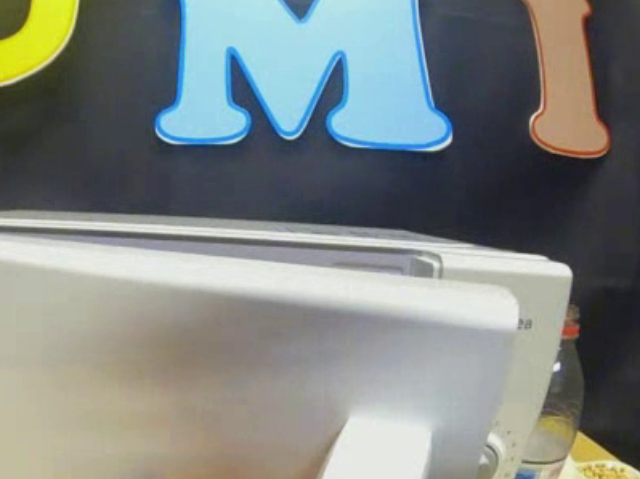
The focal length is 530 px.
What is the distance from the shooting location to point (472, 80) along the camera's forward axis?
574 millimetres

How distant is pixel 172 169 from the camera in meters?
0.538

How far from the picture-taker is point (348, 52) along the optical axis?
551 mm

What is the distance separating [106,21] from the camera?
20.73 inches

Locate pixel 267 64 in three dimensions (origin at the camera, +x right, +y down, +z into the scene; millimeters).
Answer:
(-45, -216, 542)

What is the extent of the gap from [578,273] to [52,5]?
0.736 meters

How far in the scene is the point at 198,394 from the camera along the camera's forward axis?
12.3cm

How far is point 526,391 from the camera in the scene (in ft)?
0.707

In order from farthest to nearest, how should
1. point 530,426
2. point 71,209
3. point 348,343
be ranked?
point 71,209 > point 530,426 > point 348,343

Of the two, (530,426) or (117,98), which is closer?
(530,426)

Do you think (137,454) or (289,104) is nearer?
(137,454)

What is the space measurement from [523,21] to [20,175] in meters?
0.662

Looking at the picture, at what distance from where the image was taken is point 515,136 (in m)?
0.587

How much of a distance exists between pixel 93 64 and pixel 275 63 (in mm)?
203

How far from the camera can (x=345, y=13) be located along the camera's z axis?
0.552 m

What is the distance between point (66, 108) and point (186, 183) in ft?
0.564

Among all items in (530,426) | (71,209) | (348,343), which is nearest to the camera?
(348,343)

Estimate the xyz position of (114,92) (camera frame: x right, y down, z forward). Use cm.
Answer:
(-21.4, -19.2, 52.8)

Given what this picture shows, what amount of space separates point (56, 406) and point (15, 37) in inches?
22.92

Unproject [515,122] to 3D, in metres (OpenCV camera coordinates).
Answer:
(0.243, -0.157, 0.586)

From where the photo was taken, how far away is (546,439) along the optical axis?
252 mm

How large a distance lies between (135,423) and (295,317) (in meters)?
0.056
